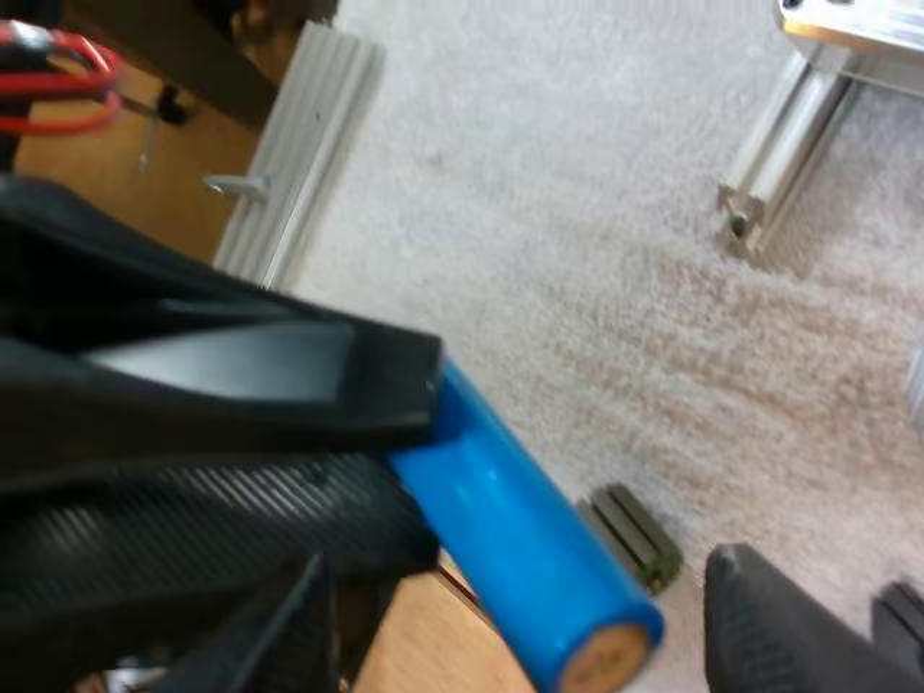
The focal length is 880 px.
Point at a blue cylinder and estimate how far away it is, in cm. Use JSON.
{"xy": [572, 614], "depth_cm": 10.7}
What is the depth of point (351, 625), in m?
0.50
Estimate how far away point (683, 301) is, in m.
0.41
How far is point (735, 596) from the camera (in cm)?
9.2
